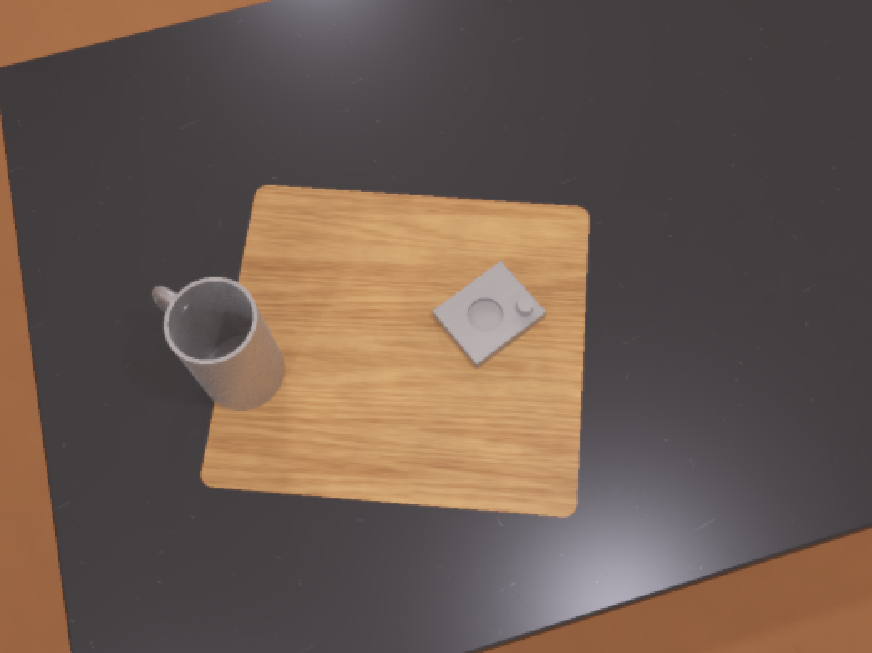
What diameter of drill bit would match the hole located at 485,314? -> 29 millimeters.
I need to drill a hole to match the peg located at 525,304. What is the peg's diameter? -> 12 millimeters.
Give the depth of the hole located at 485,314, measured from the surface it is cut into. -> 6 millimeters.
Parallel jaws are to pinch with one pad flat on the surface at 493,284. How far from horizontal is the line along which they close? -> 90°.
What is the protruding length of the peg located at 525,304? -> 12 millimeters.
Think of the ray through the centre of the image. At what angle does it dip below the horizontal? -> 69°.
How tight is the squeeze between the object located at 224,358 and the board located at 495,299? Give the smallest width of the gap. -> 125 millimeters.
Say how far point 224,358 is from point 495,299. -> 230 millimeters.
